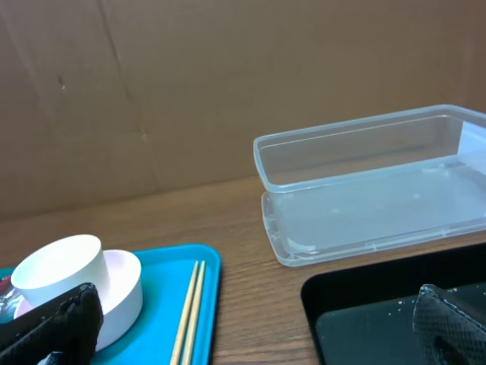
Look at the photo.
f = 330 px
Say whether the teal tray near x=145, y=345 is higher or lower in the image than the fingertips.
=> In the image, the teal tray near x=145, y=345 appears lower than the fingertips.
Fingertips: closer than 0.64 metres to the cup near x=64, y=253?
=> Yes.
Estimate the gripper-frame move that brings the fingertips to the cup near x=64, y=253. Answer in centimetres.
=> The gripper should go 19.5 centimetres left, 13.2 centimetres down and 19.6 centimetres forward.
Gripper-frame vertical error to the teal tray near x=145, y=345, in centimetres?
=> The gripper should go 20.3 centimetres down.
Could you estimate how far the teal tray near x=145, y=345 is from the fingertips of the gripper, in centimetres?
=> The gap is 27.4 centimetres.
